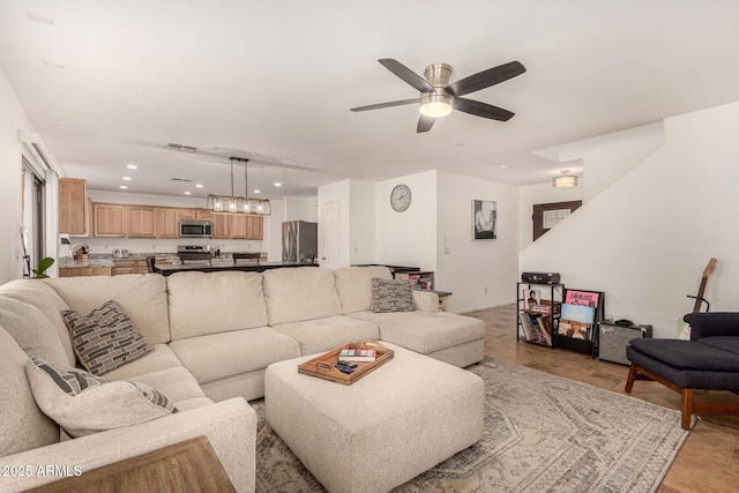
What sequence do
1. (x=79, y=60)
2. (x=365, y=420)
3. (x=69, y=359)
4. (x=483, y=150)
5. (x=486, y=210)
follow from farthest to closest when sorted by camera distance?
1. (x=486, y=210)
2. (x=483, y=150)
3. (x=79, y=60)
4. (x=69, y=359)
5. (x=365, y=420)

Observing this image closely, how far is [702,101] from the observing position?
111 inches

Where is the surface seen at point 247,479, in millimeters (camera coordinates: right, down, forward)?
(-440, 842, 1206)

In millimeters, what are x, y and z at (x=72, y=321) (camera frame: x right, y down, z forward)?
(-1770, 447, 1990)

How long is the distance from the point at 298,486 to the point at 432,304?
2.26 m

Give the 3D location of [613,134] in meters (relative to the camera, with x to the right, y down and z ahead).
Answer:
(2.64, -1.21, 3.61)

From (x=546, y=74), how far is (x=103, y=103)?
11.5 ft

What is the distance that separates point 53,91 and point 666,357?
489 cm

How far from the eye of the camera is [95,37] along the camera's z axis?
1.89m

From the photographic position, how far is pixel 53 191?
4695mm

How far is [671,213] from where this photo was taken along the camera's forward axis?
3.28 meters

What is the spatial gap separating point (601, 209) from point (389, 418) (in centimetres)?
361

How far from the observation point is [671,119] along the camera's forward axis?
3.19 m

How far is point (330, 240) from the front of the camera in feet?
21.8

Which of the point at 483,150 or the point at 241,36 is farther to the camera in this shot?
the point at 483,150

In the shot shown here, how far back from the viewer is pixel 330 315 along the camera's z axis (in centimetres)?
338

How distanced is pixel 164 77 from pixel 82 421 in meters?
2.26

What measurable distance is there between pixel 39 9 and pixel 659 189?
192 inches

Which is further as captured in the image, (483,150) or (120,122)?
(483,150)

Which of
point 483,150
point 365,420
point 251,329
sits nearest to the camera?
point 365,420

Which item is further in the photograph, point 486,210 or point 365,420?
point 486,210

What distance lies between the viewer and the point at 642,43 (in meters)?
1.96

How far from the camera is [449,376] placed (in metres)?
1.93
